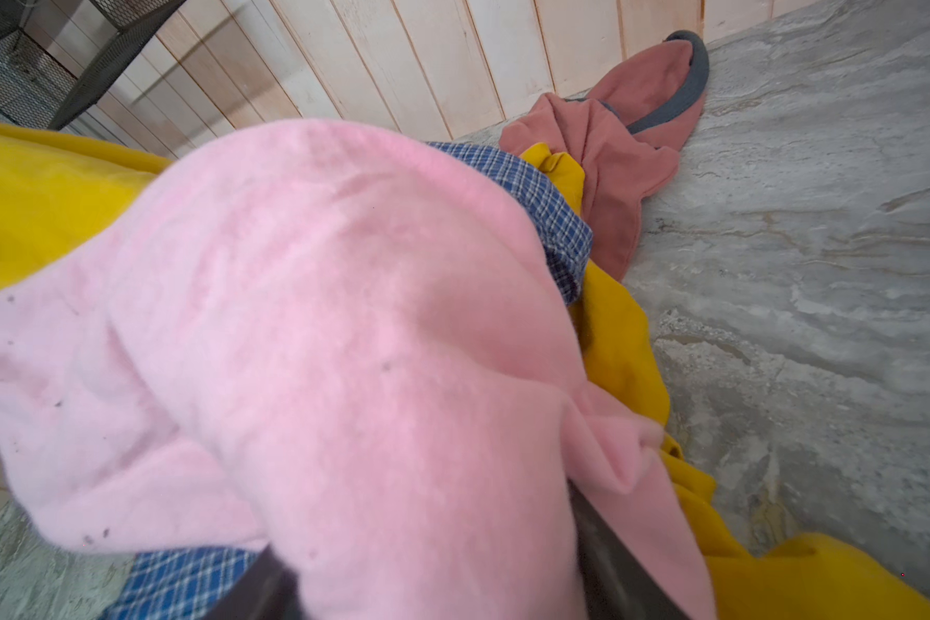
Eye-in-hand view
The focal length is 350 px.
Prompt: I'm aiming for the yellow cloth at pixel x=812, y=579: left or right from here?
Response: Right.

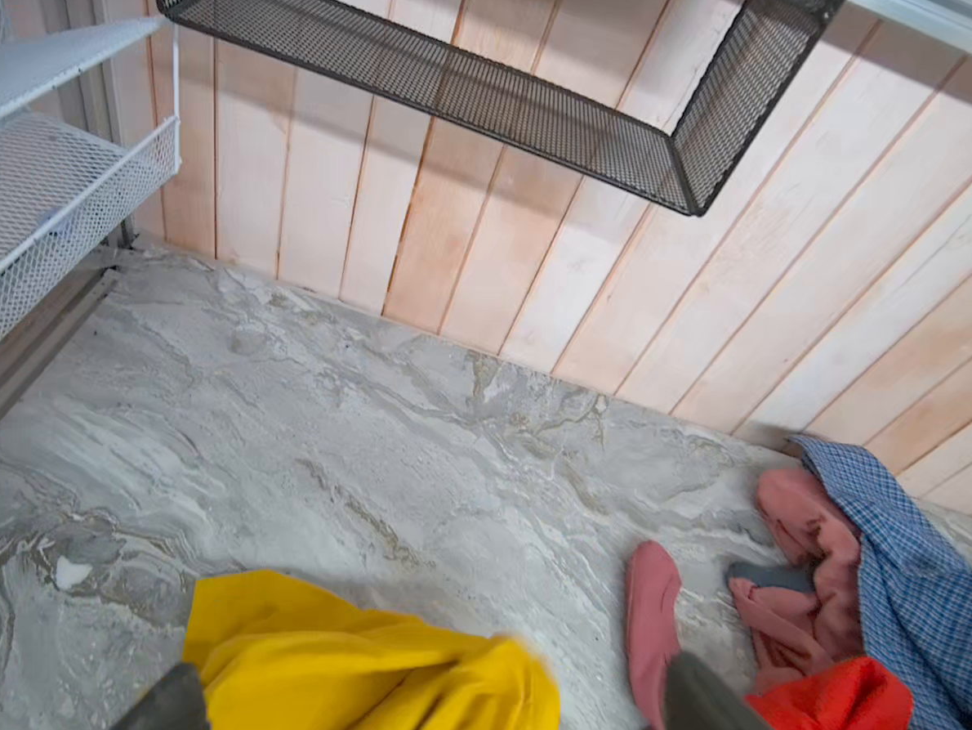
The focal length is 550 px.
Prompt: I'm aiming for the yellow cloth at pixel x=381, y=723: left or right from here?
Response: Left.

